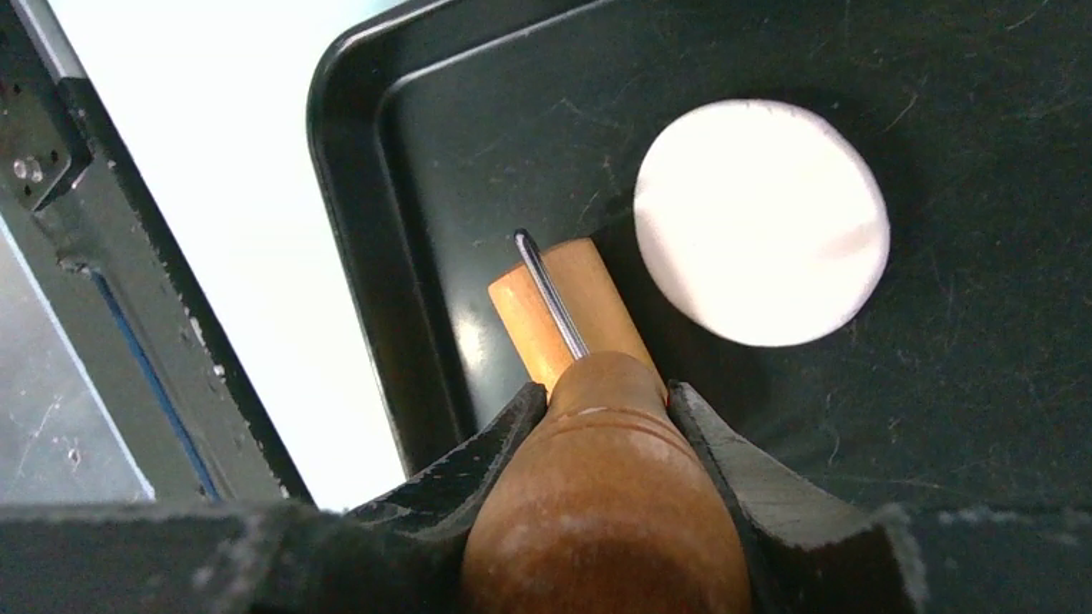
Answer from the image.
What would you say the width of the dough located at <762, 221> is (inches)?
roughly 3.1 in
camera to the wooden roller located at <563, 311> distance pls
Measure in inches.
roughly 7.1 in
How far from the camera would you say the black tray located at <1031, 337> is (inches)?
roughly 7.0 in
